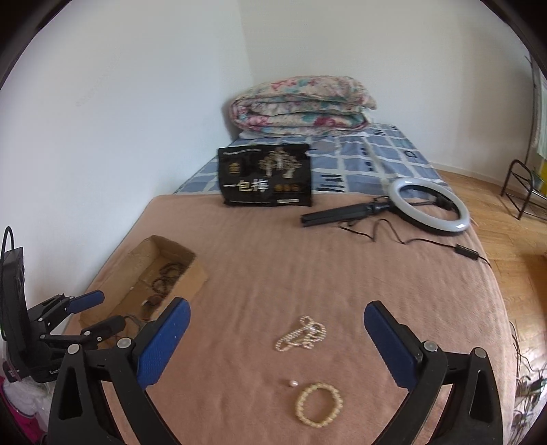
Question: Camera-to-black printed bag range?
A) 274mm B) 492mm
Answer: B)

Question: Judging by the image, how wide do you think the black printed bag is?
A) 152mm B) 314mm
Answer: A)

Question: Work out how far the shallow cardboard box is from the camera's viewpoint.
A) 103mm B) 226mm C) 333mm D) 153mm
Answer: C)

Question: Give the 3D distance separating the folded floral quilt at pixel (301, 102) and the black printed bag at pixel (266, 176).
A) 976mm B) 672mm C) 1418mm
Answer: B)

